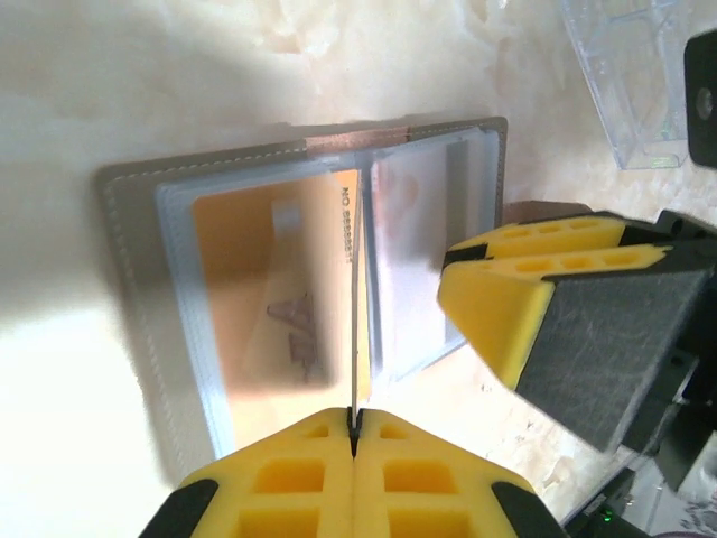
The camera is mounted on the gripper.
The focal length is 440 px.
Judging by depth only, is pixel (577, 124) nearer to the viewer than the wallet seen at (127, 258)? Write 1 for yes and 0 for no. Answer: 0
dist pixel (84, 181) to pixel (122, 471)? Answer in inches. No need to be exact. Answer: About 3 in
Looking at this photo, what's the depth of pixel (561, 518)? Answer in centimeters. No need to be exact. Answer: About 40 cm
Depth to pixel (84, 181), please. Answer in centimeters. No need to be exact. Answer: About 10 cm
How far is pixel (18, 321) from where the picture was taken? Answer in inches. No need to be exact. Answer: About 4 in
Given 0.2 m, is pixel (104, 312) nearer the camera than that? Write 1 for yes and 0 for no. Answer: 1
